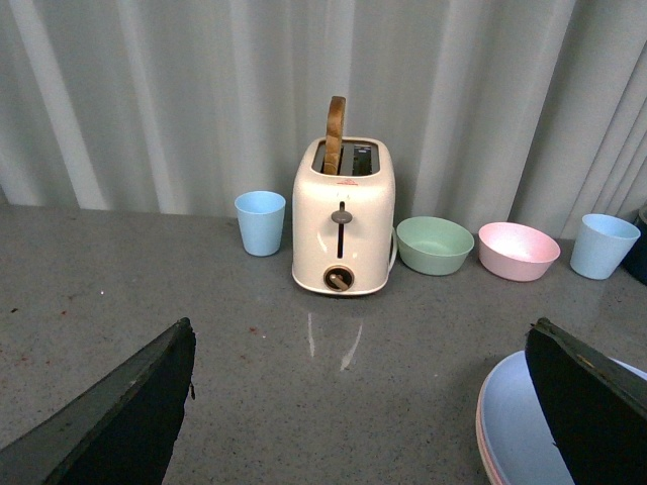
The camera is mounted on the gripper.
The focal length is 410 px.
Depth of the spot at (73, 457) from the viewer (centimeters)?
Approximately 5.8 cm.
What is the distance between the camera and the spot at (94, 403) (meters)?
Its depth is about 0.069 m.
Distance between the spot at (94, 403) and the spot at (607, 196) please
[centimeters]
approx 79.7 cm
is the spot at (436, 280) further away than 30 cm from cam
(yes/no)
Yes
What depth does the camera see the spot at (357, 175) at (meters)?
Close to 0.534 m.
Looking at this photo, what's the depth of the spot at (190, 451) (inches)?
About 14.1 in from the camera.
